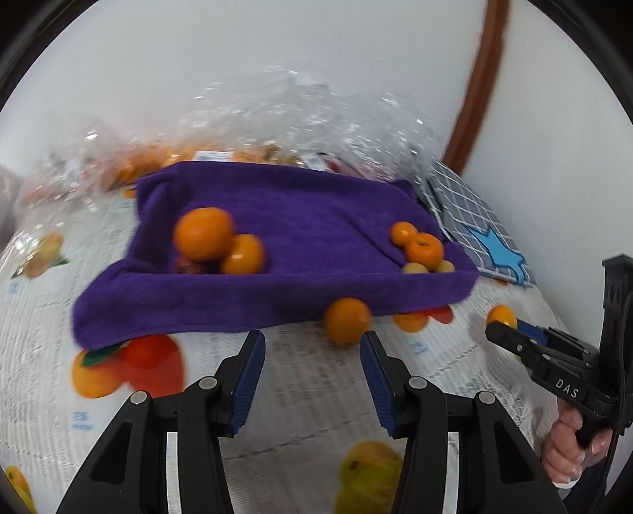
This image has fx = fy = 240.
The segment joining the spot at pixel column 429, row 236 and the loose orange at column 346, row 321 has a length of 15.2 centimeters.
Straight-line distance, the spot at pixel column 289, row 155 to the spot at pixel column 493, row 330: 34.6 centimeters.
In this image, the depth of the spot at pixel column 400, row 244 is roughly 26.8 centimeters.
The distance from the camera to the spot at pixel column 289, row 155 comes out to 33.9 centimeters.
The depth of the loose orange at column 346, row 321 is 15.1 centimeters.
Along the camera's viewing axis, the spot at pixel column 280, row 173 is 29.6 centimeters out.
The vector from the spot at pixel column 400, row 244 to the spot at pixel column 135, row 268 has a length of 25.8 centimeters.
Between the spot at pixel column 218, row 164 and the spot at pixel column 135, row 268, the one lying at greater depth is the spot at pixel column 218, row 164.
